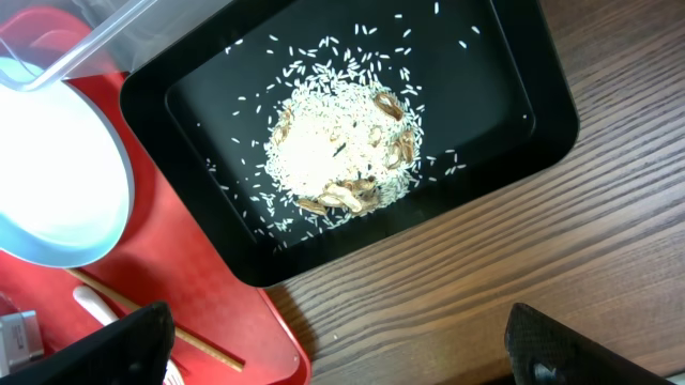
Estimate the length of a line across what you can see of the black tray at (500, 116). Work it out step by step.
Real size ≈ 27.0 cm
Edges: (168, 179), (544, 20)
Apparent size = √((544 - 168)² + (179 - 20)²) = 408 px
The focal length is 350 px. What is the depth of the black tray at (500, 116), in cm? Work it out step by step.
Depth = focal length · real size / apparent size = 350 · 27.0 / 408 = 23.2 cm
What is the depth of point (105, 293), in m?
0.35
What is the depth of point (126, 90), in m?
0.24
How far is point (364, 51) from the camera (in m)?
0.25
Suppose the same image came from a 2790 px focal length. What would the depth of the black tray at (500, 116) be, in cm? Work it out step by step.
Depth = focal length · real size / apparent size = 2790 · 27.0 / 408 = 184.6 cm
